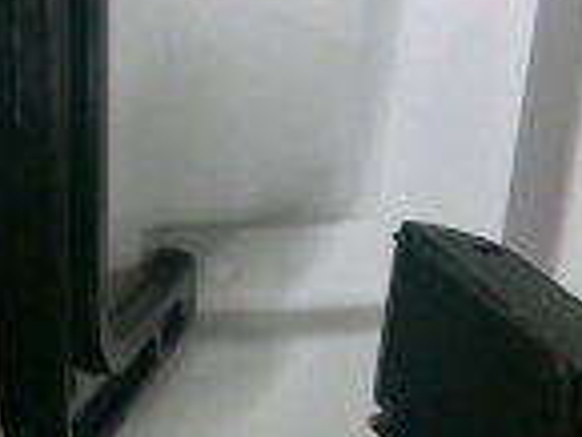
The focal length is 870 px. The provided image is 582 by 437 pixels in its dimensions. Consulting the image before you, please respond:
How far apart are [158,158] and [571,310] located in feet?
0.177

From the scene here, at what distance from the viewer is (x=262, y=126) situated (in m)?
0.121

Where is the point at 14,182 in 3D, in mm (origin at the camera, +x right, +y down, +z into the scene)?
(-21, -3, 65)

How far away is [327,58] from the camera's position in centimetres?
12.2

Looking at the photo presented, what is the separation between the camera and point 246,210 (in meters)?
0.123

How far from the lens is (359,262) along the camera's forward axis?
0.434 ft

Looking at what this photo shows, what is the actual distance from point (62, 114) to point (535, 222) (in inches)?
3.69

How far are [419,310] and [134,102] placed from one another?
0.044m

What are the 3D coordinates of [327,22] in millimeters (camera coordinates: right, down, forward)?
(4, -26, 121)

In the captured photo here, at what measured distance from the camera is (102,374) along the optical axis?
83 millimetres

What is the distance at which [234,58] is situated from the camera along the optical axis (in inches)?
4.62

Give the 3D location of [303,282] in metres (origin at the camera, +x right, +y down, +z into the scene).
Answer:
(0.001, 0.009, 0.129)

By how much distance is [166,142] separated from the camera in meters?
0.116

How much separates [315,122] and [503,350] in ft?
0.161

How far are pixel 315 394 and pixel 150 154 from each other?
0.148 ft

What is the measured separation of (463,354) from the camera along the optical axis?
90 mm

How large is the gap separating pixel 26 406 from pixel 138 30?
5.7cm

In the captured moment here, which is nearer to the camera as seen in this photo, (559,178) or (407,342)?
(407,342)

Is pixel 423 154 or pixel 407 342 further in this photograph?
pixel 423 154

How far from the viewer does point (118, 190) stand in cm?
11.5
